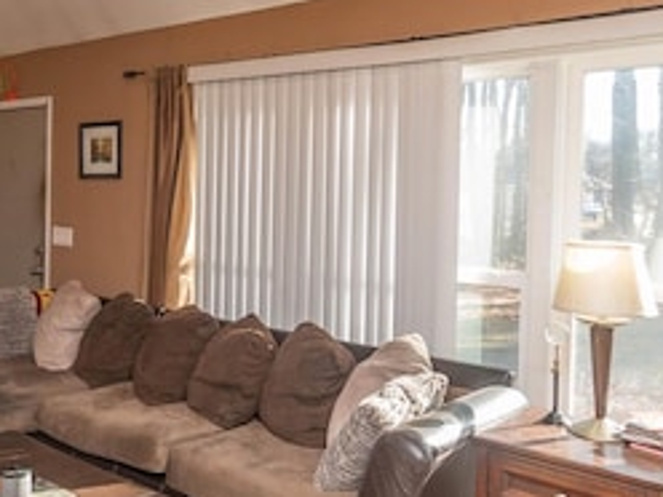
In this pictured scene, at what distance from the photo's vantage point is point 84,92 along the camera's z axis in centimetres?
487

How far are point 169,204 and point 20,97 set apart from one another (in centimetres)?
177

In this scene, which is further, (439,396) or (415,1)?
(415,1)

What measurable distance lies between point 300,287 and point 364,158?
71 cm

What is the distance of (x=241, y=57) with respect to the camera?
4.14 metres

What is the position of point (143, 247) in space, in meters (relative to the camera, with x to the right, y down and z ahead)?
(-1.13, -0.01, 4.63)

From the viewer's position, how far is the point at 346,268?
3.83 meters

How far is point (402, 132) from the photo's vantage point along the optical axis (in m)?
3.63

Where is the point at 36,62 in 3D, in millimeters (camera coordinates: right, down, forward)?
(-2032, -1283, 5194)

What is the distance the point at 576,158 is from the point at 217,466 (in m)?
1.83

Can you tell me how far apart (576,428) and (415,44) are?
66.3 inches

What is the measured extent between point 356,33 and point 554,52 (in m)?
0.90

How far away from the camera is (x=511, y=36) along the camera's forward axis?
330cm

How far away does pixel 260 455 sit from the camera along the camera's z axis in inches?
116

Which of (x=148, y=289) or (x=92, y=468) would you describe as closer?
(x=92, y=468)

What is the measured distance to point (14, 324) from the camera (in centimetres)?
420

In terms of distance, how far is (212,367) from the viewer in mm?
3386

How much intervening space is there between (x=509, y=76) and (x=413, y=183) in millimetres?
577

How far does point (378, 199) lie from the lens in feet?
12.2

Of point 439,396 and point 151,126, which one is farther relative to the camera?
point 151,126

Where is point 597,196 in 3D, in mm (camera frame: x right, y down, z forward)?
(979, -205, 3349)

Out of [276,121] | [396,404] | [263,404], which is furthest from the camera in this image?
[276,121]

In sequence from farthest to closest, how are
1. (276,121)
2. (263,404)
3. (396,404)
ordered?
(276,121)
(263,404)
(396,404)
